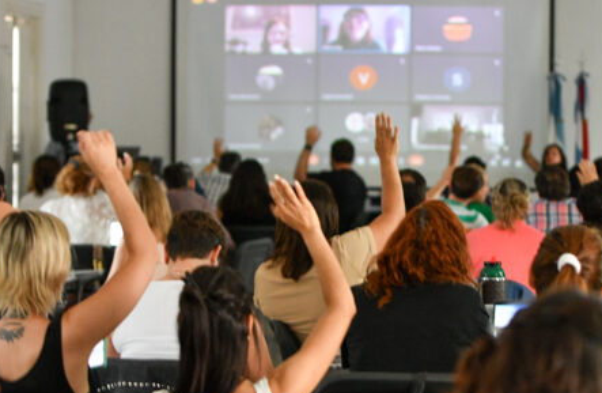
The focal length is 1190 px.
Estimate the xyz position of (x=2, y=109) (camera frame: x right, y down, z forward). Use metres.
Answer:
(-3.03, -0.89, 12.34)

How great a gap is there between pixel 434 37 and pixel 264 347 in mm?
11120

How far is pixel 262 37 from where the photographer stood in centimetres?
1410

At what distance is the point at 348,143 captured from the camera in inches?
390

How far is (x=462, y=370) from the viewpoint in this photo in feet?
4.95

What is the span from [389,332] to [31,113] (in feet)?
33.7

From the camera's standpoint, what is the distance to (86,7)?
47.5 ft

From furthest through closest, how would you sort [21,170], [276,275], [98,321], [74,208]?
[21,170], [74,208], [276,275], [98,321]

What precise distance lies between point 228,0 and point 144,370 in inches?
429

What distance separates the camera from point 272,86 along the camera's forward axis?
1410cm

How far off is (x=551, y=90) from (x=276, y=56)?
3240mm

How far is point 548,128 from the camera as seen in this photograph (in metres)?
13.8

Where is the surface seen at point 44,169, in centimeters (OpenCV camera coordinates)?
(-195, -21, 924)

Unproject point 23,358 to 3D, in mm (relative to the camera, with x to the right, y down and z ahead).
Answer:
(-665, 389, 2937)

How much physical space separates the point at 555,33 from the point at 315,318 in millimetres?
9967

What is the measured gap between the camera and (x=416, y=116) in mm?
13968

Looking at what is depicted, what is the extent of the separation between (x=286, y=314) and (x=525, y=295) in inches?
44.7

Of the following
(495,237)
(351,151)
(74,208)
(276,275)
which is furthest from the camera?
(351,151)

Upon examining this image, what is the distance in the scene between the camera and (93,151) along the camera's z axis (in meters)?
2.99

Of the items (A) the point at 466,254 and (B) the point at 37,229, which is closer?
(B) the point at 37,229

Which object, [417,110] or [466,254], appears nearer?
[466,254]

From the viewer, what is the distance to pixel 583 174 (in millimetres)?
6738
